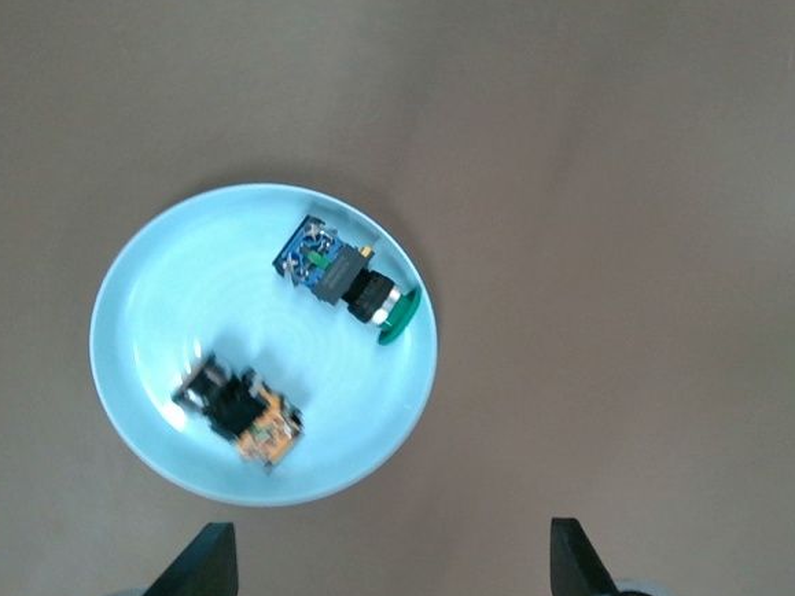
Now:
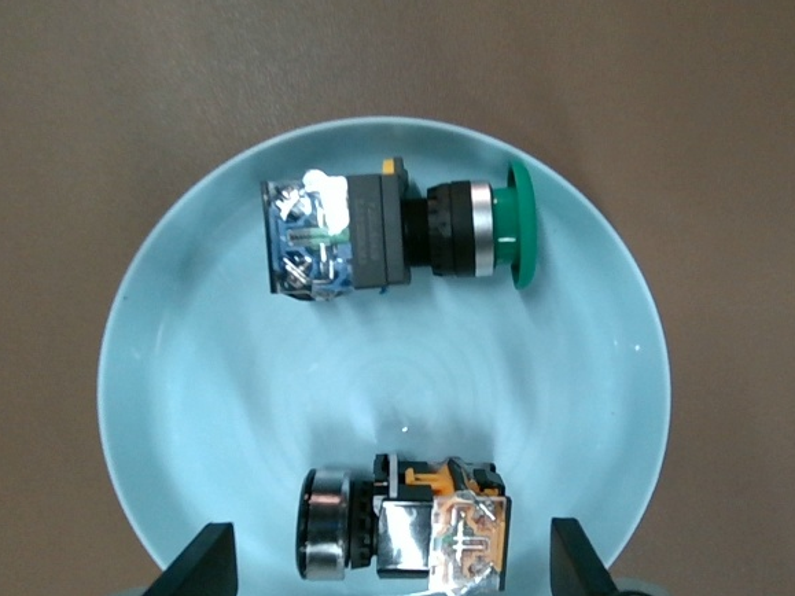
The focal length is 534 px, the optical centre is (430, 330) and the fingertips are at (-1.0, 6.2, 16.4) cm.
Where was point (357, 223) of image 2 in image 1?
[335, 266]
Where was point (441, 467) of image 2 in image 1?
[275, 395]
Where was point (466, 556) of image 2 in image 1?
[262, 447]
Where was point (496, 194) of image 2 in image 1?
[400, 298]
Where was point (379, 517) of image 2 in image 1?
[236, 401]
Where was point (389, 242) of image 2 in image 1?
[342, 285]
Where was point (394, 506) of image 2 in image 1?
[246, 399]
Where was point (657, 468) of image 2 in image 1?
[372, 465]
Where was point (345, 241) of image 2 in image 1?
[323, 267]
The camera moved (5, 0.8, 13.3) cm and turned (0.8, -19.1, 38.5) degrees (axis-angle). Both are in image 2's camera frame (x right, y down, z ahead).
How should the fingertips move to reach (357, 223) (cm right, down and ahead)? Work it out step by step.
Same point in image 1: (335, 266)
Lens distortion: small
Corrected for the turn = (335, 266) rotated by (-0.8, 19.1, -38.5) degrees = (485, 288)
Disparity in x = 485 − 357 = 128 px
Pixels from centre = 485 − 430 = 55 px
Depth = (focal length × move right − pixels from centre × move ahead) ÷ disparity = (534 × 5 − 55 × 13.3) ÷ 128 = (2670 − 731.5) ÷ 128 = 1938.5 ÷ 128 = 15.1 cm
Right of the camera = (x − centre x) × depth ÷ focal length = (357 − 430) × 15.1 ÷ 534 = -2.1 cm
Down from the camera = (y − centre y) × depth ÷ focal length = (223 − 330) × 15.1 ÷ 534 = -3.0 cm
From the fingertips = (right, down, depth) − fingertips = (-2.1, -3.0, 15.1) − (-1.0, 6.2, 16.4) = (-1.1, -9.2, -1.3) cm
Between the fingers? no
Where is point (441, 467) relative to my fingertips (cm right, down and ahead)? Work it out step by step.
Same point in image 1: (275, 395)
Lens distortion: small
Corrected for the turn = (275, 395) rotated by (-0.8, 19.1, -38.5) degrees = (519, 424)
Disparity in x = 519 − 441 = 78 px
Pixels from centre = 519 − 430 = 89 px
Depth = (focal length × move right − pixels from centre × move ahead) ÷ disparity = (534 × 5 − 89 × 13.3) ÷ 78 = (2670 − 1183.7) ÷ 78 = 1486.3 ÷ 78 = 19.1 cm
Right of the camera = (x − centre x) × depth ÷ focal length = (441 − 430) × 19.1 ÷ 534 = 0.4 cm
Down from the camera = (y − centre y) × depth ÷ focal length = (467 − 330) × 19.1 ÷ 534 = 4.9 cm
From the fingertips = (right, down, depth) − fingertips = (0.4, 4.9, 19.1) − (-1.0, 6.2, 16.4) = (1.4, -1.3, 2.7) cm
Between the fingers? no
